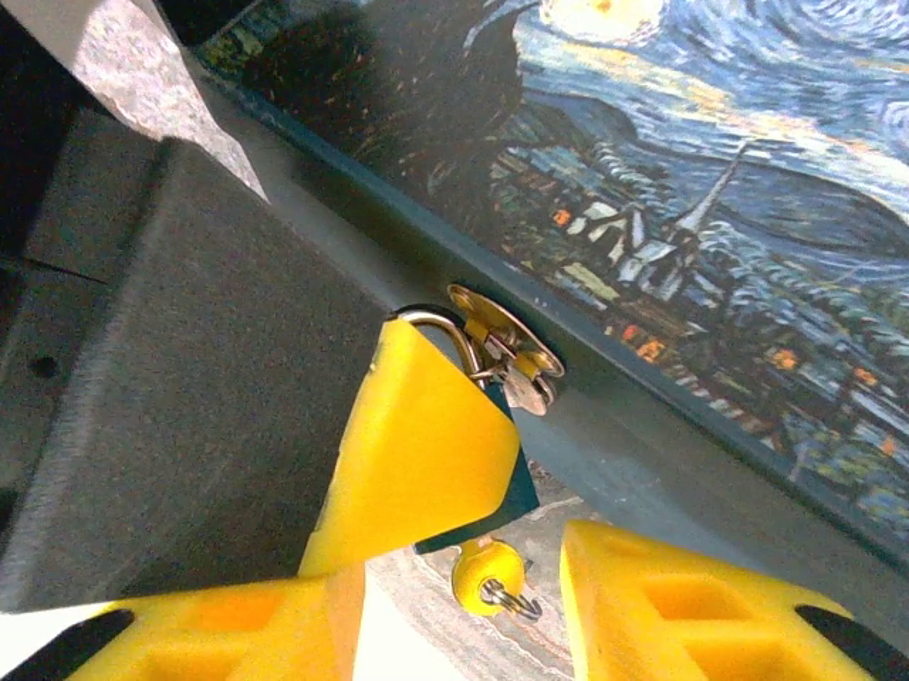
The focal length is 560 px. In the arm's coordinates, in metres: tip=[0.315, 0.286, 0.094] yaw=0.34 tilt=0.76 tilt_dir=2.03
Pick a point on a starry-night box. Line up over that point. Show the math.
Starry-night box: at (683, 155)
Where the gripper would land: (491, 535)
Gap right in the picture ≈ 0.039 m
Gap up in the picture ≈ 0.059 m
Picture right, in the arm's axes = (cos(yaw), sin(yaw)) = (cos(0.34), sin(0.34)) = (0.943, 0.333)
Picture up, in the arm's axes = (-sin(yaw), cos(yaw)) = (-0.333, 0.943)
Move = gap right * picture right + gap up * picture up = 0.039 * (0.943, 0.333) + 0.059 * (-0.333, 0.943) = (0.017, 0.069) m
Target = tip + move = (0.315, 0.286) + (0.017, 0.069) = (0.332, 0.355) m
Length of the move = sqrt(0.017^2 + 0.069^2) = 0.071 m
Lined up to begin with (within 0.02 m)? 0.071 >= 0.02, so no
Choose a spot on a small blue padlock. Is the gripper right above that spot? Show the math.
Small blue padlock: at (507, 500)
Where the gripper would land: (491, 535)
Gap right in the picture ≈ 0.008 m
Gap up in the picture ≈ 0.008 m
Picture right, in the arm's axes = (cos(yaw), sin(yaw)) = (cos(0.34), sin(0.34)) = (0.943, 0.333)
Picture up, in the arm's axes = (-sin(yaw), cos(yaw)) = (-0.333, 0.943)
Move = gap right * picture right + gap up * picture up = 0.008 * (0.943, 0.333) + 0.008 * (-0.333, 0.943) = (0.005, 0.010) m
Target = tip + move = (0.315, 0.286) + (0.005, 0.010) = (0.320, 0.296) m
Length of the move = sqrt(0.005^2 + 0.010^2) = 0.011 m
Lined up (within 0.02 m)? 0.011 < 0.02, so yes
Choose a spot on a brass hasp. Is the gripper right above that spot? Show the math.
Brass hasp: at (500, 341)
Where the gripper would land: (491, 535)
Gap right in the picture ≈ 0.009 m
Gap up in the picture ≈ 0.033 m
Picture right, in the arm's axes = (cos(yaw), sin(yaw)) = (cos(0.34), sin(0.34)) = (0.943, 0.333)
Picture up, in the arm's axes = (-sin(yaw), cos(yaw)) = (-0.333, 0.943)
Move = gap right * picture right + gap up * picture up = 0.009 * (0.943, 0.333) + 0.033 * (-0.333, 0.943) = (-0.003, 0.034) m
Target = tip + move = (0.315, 0.286) + (-0.003, 0.034) = (0.312, 0.320) m
Length of the move = sqrt((-0.003)^2 + 0.034^2) = 0.034 m
Lined up (within 0.02 m)? 0.034 >= 0.02, so no
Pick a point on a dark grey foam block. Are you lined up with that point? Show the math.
Dark grey foam block: at (171, 369)
Where the gripper would land: (491, 535)
Gap right in the picture ≈ -0.025 m
Gap up in the picture ≈ 0.020 m
Picture right, in the arm's axes = (cos(yaw), sin(yaw)) = (cos(0.34), sin(0.34)) = (0.943, 0.333)
Picture up, in the arm's axes = (-sin(yaw), cos(yaw)) = (-0.333, 0.943)
Move = gap right * picture right + gap up * picture up = -0.025 * (0.943, 0.333) + 0.020 * (-0.333, 0.943) = (-0.030, 0.011) m
Target = tip + move = (0.315, 0.286) + (-0.030, 0.011) = (0.285, 0.297) m
Length of the move = sqrt((-0.030)^2 + 0.011^2) = 0.032 m
Lined up (within 0.02 m)? 0.032 >= 0.02, so no
